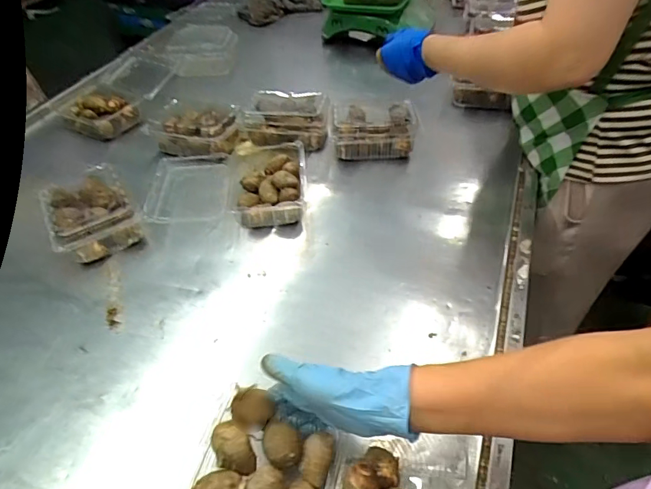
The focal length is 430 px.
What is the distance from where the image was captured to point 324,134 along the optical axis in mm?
827

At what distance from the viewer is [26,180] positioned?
3.121 feet

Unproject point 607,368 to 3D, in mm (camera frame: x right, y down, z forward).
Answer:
(208, 92, 318)

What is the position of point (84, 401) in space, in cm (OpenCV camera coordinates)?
(-29.2, 19.0, 52.1)

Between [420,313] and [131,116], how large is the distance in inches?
29.31

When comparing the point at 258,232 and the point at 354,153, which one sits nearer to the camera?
the point at 258,232

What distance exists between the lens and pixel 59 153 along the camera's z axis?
94.9 cm

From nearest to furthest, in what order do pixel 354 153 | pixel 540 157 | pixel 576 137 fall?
pixel 576 137 < pixel 540 157 < pixel 354 153

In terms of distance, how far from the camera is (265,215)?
2.270 ft

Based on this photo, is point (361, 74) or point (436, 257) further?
point (361, 74)

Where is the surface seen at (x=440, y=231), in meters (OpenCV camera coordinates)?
(0.190, -0.022, 0.715)

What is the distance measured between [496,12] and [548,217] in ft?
2.234

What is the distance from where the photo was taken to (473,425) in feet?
1.181

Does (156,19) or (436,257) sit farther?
(156,19)

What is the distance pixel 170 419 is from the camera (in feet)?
1.641

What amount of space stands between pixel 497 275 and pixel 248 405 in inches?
16.07

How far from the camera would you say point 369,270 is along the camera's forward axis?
0.651 metres

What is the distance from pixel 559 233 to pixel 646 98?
0.228m

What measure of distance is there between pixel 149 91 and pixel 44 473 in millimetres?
791

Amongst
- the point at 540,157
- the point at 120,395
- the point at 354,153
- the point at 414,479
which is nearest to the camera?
the point at 414,479

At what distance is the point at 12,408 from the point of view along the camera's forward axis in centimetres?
51.7

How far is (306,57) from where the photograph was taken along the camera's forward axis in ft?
3.837

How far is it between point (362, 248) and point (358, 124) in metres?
0.241
